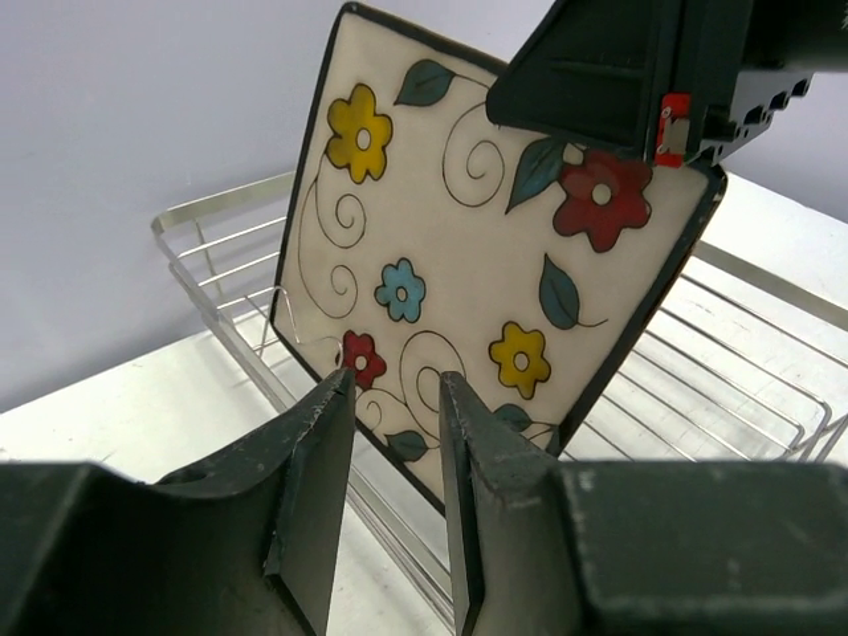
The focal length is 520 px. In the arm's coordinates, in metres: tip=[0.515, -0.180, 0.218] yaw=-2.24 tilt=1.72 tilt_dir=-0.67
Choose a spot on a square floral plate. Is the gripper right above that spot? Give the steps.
Square floral plate: at (505, 257)
Spot straight below the gripper: (394, 626)
Gap right in the picture ≈ 0.046 m
Gap up in the picture ≈ 0.096 m
Picture right, in the arm's axes = (cos(yaw), sin(yaw)) = (cos(-2.24), sin(-2.24)) = (-0.620, -0.784)
Picture up, in the arm's axes = (-sin(yaw), cos(yaw)) = (0.784, -0.620)
Move = gap right * picture right + gap up * picture up = 0.046 * (-0.620, -0.784) + 0.096 * (0.784, -0.620) = (0.047, -0.096) m
Goal = tip + move = (0.515, -0.180) + (0.047, -0.096) = (0.562, -0.276) m
Distance to move = sqrt(0.047^2 + (-0.096)^2) = 0.107 m
Lined up (within 0.02 m)? 0.107 >= 0.02, so no
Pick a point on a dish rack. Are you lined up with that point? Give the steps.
Dish rack: at (722, 380)
Spot straight below the gripper: (394, 626)
Gap right in the picture ≈ 0.262 m
Gap up in the picture ≈ 0.183 m
Picture right, in the arm's axes = (cos(yaw), sin(yaw)) = (cos(-2.24), sin(-2.24)) = (-0.620, -0.784)
Picture up, in the arm's axes = (-sin(yaw), cos(yaw)) = (0.784, -0.620)
Move = gap right * picture right + gap up * picture up = 0.262 * (-0.620, -0.784) + 0.183 * (0.784, -0.620) = (-0.019, -0.319) m
Goal = tip + move = (0.515, -0.180) + (-0.019, -0.319) = (0.496, -0.499) m
Distance to move = sqrt((-0.019)^2 + (-0.319)^2) = 0.320 m
Lined up (within 0.02 m)? 0.320 >= 0.02, so no
